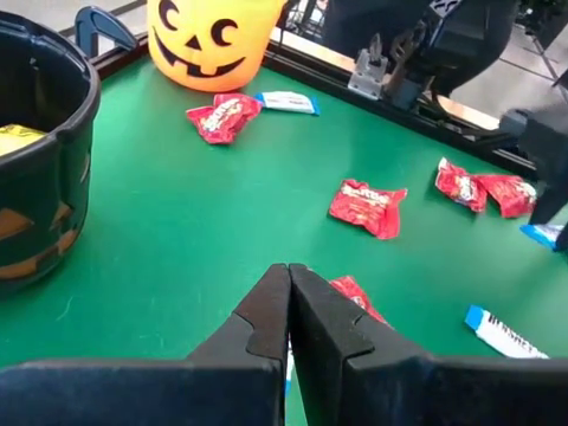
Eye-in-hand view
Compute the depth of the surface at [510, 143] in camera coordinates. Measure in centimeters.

58.2

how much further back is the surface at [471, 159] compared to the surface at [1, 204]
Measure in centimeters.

41.1

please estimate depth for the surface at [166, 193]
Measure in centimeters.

36.3

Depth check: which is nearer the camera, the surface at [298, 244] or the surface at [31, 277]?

surface at [31, 277]

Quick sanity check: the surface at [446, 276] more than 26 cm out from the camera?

Yep

